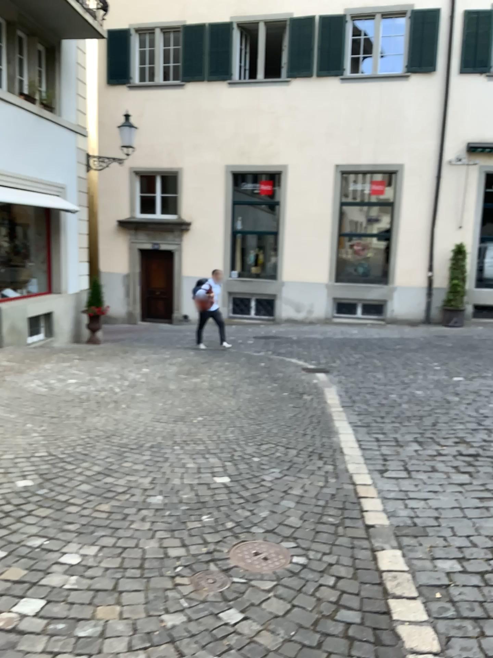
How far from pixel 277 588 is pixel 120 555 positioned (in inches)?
30.3

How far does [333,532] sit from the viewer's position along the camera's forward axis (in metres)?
2.98

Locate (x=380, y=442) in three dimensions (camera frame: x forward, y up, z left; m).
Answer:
(4.61, -0.96, -1.11)

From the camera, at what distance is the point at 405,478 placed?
379 centimetres

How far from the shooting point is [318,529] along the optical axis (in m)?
3.01

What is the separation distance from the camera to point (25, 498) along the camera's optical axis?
128 inches

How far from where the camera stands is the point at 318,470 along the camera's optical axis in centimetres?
394

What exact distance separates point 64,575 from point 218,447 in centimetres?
204

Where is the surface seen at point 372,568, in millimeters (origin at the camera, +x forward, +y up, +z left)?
(2617, -1143, -593)

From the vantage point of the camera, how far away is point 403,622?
2225 millimetres

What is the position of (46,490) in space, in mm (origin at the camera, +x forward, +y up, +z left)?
(3367, -1000, 1230)

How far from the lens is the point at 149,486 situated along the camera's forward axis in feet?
11.6

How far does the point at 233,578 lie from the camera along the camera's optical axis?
2.49 metres

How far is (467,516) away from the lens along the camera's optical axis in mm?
3156

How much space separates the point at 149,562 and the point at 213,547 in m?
0.34
